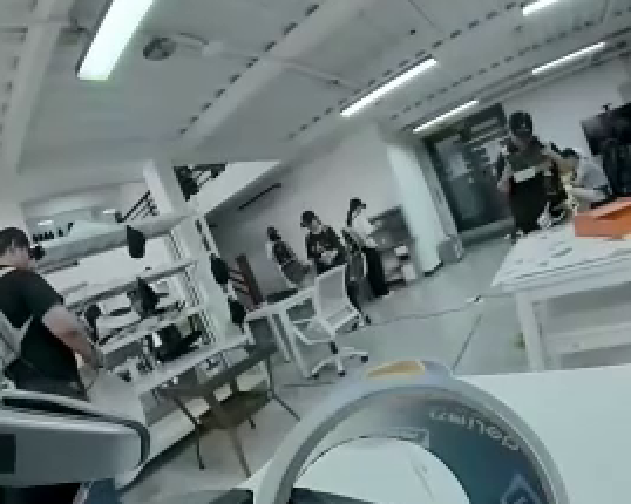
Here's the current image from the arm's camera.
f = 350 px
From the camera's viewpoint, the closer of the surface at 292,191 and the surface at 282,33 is the surface at 282,33.
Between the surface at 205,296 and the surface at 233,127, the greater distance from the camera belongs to the surface at 233,127.
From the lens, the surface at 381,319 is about 4.2 m away.
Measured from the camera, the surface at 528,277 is 1.0 m away.
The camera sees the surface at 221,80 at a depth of 3.2 m.
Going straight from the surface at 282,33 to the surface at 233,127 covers 1.6 m.
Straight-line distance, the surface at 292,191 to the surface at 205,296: 2.7 m.
